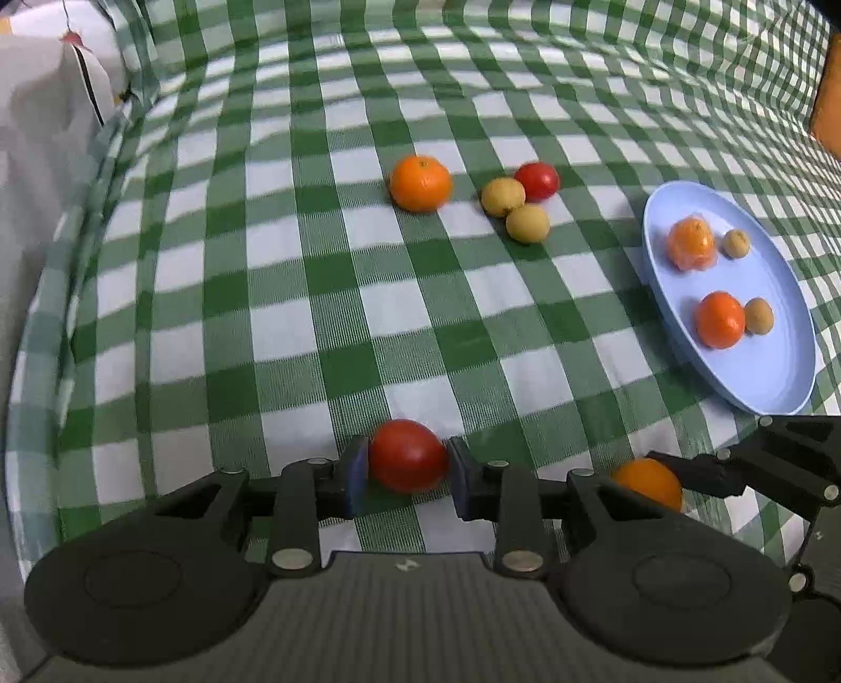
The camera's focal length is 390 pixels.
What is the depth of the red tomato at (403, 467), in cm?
15.4
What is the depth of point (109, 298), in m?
0.197
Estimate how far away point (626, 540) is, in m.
0.059
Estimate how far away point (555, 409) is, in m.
0.190
